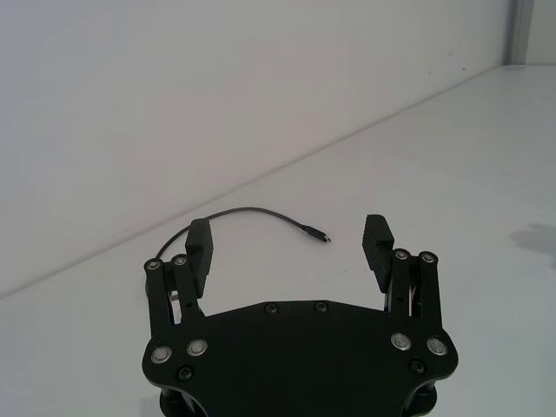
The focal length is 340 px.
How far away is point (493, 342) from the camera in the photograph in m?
0.25

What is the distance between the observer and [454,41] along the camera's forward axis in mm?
729

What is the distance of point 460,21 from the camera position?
714mm

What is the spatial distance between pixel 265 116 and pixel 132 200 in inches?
8.95

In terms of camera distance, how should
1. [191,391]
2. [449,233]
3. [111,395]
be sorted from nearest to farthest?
[191,391] → [111,395] → [449,233]

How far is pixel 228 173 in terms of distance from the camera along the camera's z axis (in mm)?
528

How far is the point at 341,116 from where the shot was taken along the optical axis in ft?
2.02

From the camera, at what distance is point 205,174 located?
0.51 m

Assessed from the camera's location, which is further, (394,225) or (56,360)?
(394,225)

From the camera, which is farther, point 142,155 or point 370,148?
point 370,148

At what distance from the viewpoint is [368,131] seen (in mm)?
638

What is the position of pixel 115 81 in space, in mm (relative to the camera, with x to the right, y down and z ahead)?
(-187, -149, 392)

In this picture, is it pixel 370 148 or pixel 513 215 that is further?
pixel 370 148

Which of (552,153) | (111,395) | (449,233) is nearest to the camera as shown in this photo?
(111,395)

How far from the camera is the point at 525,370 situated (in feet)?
0.75

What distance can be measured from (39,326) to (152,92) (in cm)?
28.5

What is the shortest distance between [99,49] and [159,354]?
0.39 meters

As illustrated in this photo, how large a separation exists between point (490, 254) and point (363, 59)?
1.346 ft

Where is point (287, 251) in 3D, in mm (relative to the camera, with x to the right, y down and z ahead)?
(11, 44, 365)

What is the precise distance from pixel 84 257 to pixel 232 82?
30.8 cm

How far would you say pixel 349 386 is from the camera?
9.2 cm

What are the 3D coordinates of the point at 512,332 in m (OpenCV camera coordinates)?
(0.177, 0.092, 0.254)

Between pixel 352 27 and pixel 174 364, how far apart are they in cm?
59.5
